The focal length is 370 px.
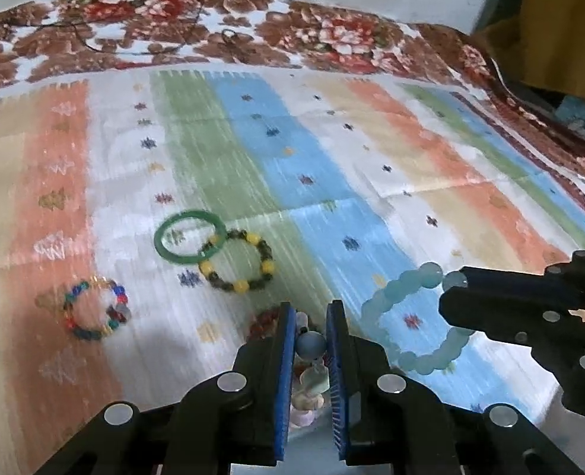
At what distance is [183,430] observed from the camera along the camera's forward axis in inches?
2.52

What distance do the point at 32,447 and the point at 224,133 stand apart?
0.467m

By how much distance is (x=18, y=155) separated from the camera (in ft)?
1.253

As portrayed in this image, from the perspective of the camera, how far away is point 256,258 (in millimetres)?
372

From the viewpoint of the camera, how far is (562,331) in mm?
98

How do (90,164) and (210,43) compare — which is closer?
(90,164)

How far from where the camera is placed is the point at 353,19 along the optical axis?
958mm

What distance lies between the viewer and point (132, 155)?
1.437ft

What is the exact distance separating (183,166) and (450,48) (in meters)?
1.125

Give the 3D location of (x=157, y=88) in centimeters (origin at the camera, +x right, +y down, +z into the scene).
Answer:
(-23.8, -25.8, 56.7)

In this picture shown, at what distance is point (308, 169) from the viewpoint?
0.503 meters

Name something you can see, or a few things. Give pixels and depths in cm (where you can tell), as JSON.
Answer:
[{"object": "striped blanket", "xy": [363, 165], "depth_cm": 54.0}, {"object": "green bangle", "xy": [188, 235]}, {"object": "yellow-and-dark bead bracelet", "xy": [237, 268]}, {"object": "multicoloured bead bracelet", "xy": [97, 311]}, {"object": "light blue bead bracelet", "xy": [413, 319]}]

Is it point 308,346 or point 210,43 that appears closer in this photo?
point 308,346

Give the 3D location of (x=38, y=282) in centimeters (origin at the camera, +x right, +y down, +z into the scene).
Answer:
(-24.0, 4.4, 28.2)

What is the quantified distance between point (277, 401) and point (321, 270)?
0.304 m

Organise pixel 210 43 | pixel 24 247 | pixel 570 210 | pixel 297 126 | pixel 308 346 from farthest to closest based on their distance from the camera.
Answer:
1. pixel 210 43
2. pixel 570 210
3. pixel 297 126
4. pixel 24 247
5. pixel 308 346

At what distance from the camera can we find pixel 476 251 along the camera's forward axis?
18.08 inches

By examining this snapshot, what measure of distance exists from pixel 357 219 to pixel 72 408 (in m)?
0.374
